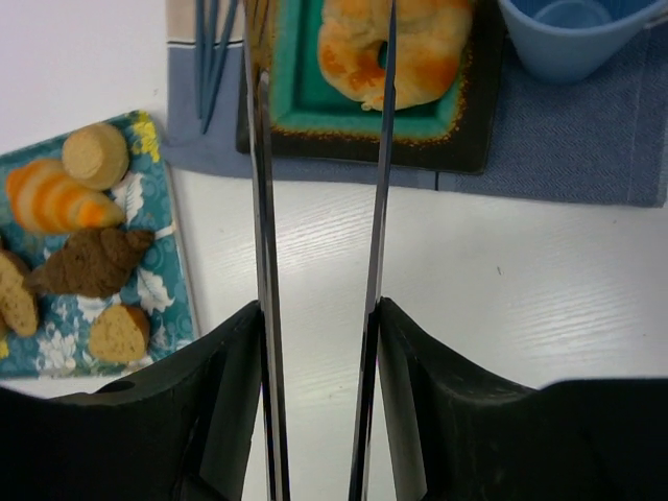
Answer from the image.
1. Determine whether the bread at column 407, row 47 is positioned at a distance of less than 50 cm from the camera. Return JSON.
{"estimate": true}
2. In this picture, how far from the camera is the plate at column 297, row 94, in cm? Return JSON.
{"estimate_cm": 33.6}
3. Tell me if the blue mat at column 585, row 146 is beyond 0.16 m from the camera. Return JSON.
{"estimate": true}
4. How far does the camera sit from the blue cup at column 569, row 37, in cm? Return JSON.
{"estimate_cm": 18.2}
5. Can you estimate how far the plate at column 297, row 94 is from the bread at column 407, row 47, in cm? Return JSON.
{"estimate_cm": 9.8}
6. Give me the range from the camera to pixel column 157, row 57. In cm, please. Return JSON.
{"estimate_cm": 40.6}
